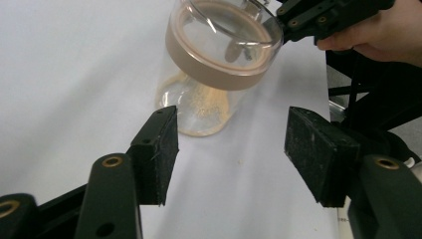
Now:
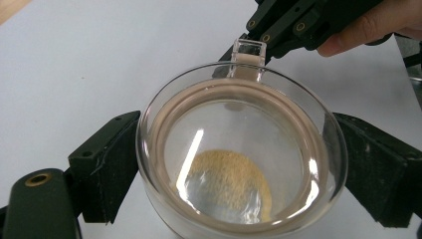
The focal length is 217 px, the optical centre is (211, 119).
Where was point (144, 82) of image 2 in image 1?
[138, 13]
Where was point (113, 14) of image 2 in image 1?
out of view
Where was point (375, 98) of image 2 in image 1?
[304, 73]
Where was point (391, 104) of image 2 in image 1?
[313, 80]
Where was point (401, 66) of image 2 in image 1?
[325, 61]
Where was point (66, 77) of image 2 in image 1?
out of view
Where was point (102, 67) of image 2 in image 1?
out of view
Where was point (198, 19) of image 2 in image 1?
out of view
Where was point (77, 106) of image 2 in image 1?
[76, 12]
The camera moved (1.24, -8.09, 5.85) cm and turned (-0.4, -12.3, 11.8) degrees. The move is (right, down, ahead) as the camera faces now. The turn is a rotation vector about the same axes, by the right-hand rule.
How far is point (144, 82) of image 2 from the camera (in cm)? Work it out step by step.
Match in image 1: (138, 13)
Lens distortion: small
With the camera's turn undone = (138, 13) rotated by (0.4, 12.3, -11.8) degrees = (168, 29)
Parallax in y = 29 - 82 = -53 px
Pixels from centre = 29 - 119 = -90 px
Depth = (focal length · move down - pixels from centre · move ahead) / parallax = (217 · (-8.09) - (-90) · 5.85) / (-53) = (-1755.53 - (-526.5)) / (-53) = -1229.03 / (-53) = 23.2 cm
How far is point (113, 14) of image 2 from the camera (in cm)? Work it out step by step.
Match in image 1: out of view, so can't triangulate
Estimated depth ≈ 29.3 cm
